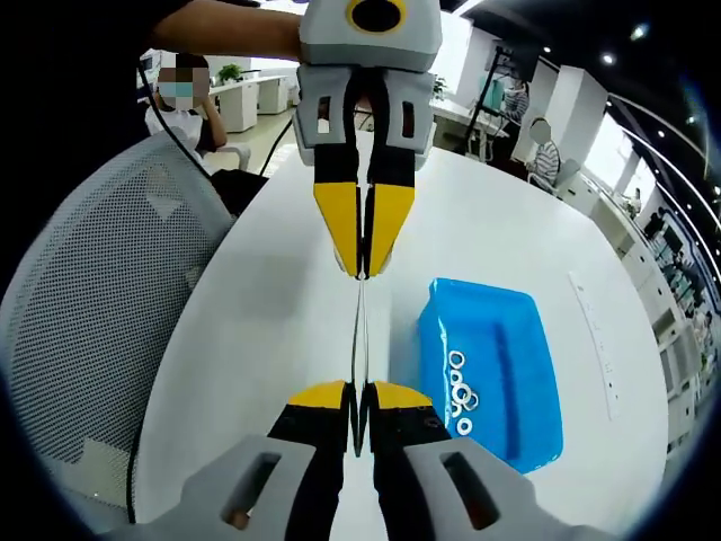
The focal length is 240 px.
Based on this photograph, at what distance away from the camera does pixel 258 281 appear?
0.227 meters

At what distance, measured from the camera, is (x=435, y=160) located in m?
0.536

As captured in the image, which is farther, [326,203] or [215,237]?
[215,237]

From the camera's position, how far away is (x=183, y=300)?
0.215m

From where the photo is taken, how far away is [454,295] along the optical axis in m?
0.204

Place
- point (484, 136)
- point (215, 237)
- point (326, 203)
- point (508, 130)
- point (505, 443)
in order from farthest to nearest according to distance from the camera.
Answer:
point (484, 136) > point (508, 130) > point (215, 237) > point (505, 443) > point (326, 203)

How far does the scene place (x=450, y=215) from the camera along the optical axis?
0.366m

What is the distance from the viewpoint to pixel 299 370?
178mm

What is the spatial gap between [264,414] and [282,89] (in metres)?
4.237

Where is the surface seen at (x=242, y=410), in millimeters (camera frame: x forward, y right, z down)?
(146, -93, 105)

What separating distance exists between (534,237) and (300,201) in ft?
1.467

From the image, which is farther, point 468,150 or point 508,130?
point 468,150

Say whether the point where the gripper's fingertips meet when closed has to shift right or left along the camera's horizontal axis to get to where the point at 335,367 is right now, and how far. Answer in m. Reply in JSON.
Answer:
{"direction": "left", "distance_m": 0.026}

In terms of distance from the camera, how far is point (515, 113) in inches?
49.99

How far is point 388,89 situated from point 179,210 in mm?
247

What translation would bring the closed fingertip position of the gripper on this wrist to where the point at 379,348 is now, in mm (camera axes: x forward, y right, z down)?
(77, 11, 3)

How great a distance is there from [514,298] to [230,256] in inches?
12.15

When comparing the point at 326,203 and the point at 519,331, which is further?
the point at 519,331

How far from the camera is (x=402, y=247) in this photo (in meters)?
0.294

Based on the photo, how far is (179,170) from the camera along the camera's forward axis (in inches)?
7.69

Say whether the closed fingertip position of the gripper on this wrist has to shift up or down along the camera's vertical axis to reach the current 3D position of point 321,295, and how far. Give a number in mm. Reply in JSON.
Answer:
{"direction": "up", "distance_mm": 42}

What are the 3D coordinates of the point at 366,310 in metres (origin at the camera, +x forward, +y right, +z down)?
(0.226, 0.004, 0.034)

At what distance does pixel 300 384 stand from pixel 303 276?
111 millimetres

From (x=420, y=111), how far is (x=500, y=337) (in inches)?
9.06

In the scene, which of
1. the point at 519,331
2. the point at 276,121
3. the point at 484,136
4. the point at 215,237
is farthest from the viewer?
the point at 276,121

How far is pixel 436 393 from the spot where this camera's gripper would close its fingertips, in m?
0.059

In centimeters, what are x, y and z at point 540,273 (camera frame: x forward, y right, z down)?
(31.7, 29.7, -0.3)
